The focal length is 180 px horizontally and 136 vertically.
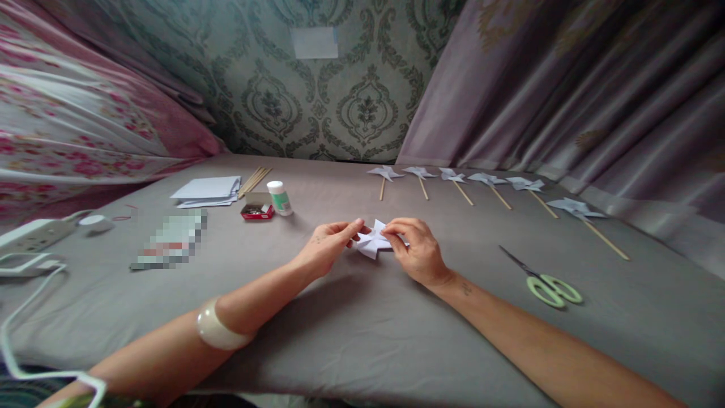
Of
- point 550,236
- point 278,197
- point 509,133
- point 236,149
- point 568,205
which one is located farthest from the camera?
point 236,149

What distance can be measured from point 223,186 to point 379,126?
0.591 m

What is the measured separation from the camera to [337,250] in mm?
240

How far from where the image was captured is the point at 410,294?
0.261 meters

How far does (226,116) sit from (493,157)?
1.041 m

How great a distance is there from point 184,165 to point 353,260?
0.696m

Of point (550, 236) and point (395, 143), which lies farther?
point (395, 143)

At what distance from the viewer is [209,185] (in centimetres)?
46.2

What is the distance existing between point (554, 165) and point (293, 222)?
0.915 meters

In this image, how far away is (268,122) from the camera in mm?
714

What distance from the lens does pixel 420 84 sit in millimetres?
573

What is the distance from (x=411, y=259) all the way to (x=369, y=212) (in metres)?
0.203

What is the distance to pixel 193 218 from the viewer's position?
37.1 centimetres

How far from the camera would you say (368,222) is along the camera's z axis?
0.394m

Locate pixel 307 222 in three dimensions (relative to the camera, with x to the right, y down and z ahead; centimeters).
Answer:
(-10.7, 3.9, 39.0)

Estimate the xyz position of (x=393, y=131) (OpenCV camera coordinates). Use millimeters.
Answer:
(142, -395, 698)

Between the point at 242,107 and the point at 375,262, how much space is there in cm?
85.1

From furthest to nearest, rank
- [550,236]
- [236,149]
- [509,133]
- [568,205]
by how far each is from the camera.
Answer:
[236,149]
[509,133]
[568,205]
[550,236]

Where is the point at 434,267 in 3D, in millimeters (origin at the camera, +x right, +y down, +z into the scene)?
(100, 100, 233)

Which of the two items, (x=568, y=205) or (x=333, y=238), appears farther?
(x=568, y=205)

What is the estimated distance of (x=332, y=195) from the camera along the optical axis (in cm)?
48.5

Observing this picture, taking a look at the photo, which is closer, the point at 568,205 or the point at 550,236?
the point at 550,236

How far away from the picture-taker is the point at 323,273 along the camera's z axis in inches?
9.53
